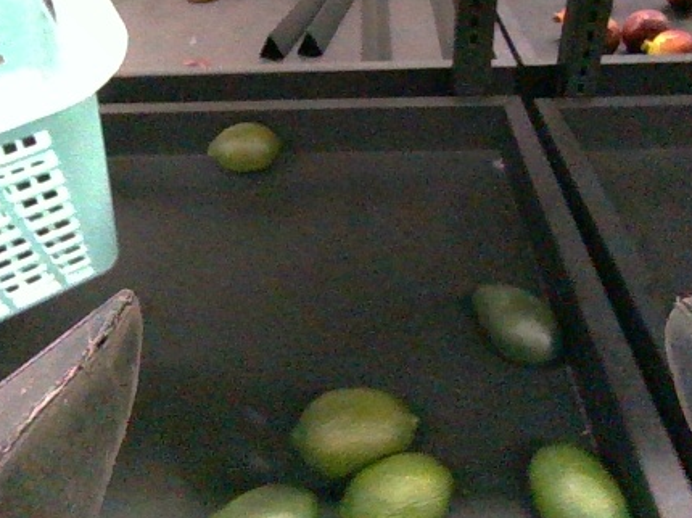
**What does the avocados located at <353, 430> measure across? I need it in m.**
0.063 m, roughly.

**Need depth of the avocados located at <353, 430> from the camera. I need it in m.**
It's about 0.494 m away.

**The avocados located at <353, 430>, length end to end? I need it in m.**
It's about 0.092 m long.

